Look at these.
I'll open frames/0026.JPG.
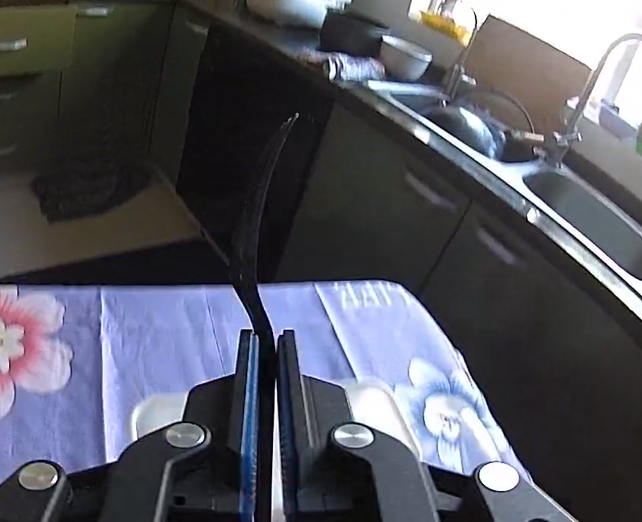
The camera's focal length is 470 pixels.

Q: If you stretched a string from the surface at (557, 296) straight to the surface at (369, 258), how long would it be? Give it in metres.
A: 0.445
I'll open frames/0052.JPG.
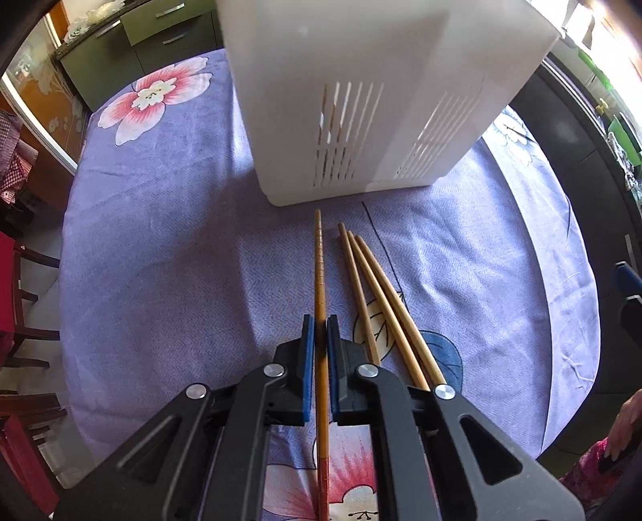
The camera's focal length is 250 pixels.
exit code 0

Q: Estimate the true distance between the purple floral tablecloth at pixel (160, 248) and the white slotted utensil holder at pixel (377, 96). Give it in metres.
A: 0.159
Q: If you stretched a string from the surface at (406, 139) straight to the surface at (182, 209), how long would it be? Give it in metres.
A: 0.152
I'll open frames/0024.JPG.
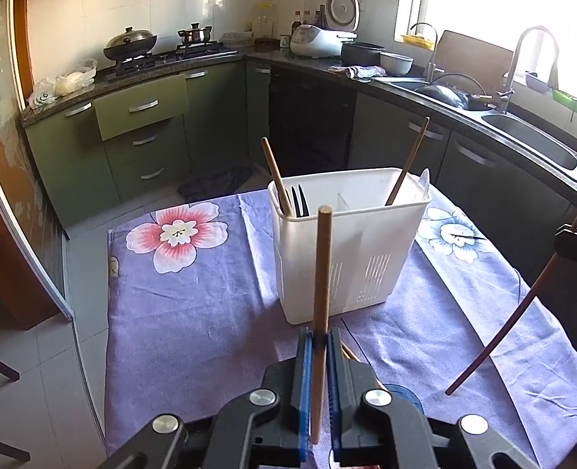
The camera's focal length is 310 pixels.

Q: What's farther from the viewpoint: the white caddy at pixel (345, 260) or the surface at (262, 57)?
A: surface at (262, 57)
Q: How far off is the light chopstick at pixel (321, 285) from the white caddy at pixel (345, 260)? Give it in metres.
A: 0.159
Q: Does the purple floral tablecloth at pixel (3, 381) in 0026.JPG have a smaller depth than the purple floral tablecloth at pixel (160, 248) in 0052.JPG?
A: no
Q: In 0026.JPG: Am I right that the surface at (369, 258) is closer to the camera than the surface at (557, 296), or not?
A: no
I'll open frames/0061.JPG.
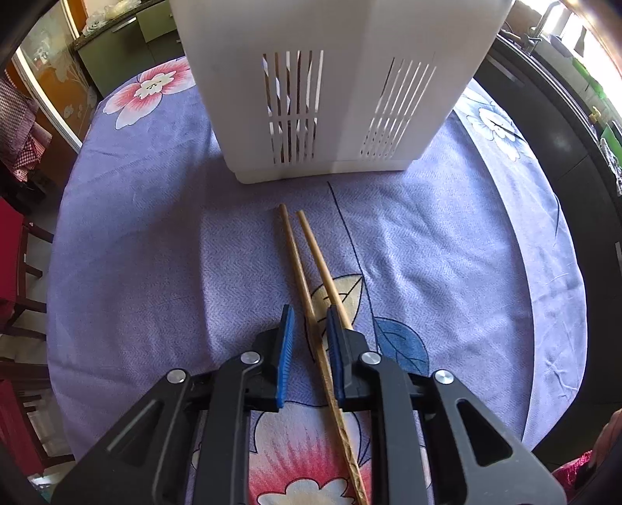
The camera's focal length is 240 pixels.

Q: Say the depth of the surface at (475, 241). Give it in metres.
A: 0.152
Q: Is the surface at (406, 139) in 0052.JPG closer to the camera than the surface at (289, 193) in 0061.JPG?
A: yes
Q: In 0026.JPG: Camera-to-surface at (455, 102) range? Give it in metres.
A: 1.219
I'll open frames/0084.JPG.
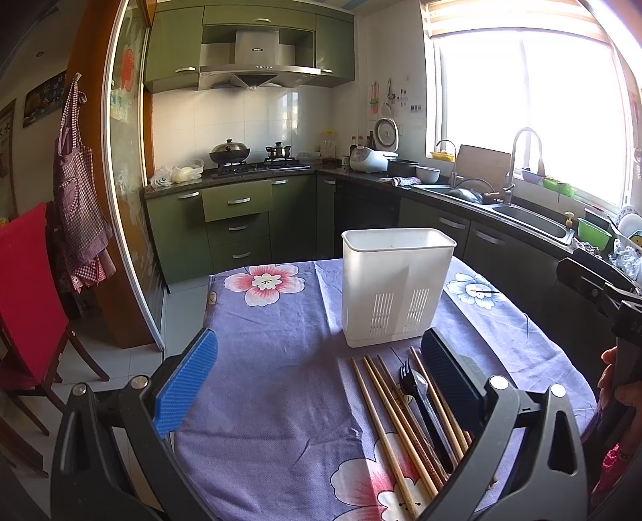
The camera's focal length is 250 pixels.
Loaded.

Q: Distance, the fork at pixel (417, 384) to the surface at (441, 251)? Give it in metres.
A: 0.169
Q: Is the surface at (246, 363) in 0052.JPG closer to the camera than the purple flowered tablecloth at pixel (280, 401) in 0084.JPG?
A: yes
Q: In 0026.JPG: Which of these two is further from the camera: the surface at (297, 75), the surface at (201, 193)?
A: surface at (201, 193)
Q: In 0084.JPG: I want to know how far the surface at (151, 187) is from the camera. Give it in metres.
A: 1.426
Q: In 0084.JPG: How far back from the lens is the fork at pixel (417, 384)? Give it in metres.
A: 0.261
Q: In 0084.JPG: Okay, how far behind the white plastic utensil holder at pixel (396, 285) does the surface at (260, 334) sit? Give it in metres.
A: 0.072
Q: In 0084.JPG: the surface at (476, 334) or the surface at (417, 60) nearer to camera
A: surface at (476, 334)
